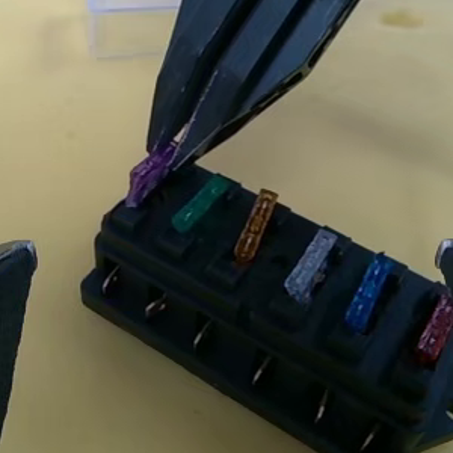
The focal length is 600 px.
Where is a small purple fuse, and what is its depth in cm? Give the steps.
Pixel: (153, 169)
Edge pixels: (125, 200), (173, 144)
Size in the image = √((173 − 125)² + (200 − 144)²) = 74 px
True size ≈ 2.0 cm
Depth = focal length × true size / size in the image = 600 × 2.0 / 74 = 16.2 cm
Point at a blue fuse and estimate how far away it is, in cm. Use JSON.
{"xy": [381, 268], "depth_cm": 14.6}
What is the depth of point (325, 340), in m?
0.140
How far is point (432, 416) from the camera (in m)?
0.131
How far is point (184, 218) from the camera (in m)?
0.158
